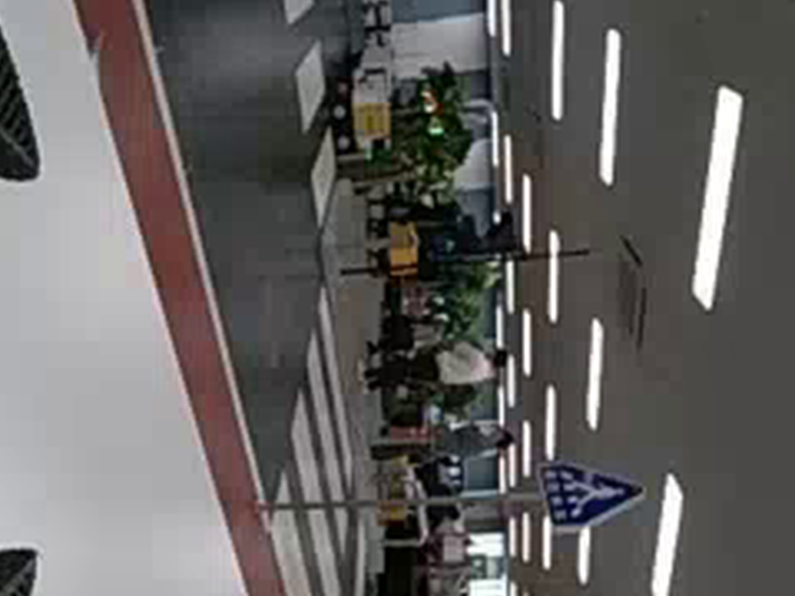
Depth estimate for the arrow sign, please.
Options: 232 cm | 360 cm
360 cm
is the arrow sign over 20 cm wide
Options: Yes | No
Yes
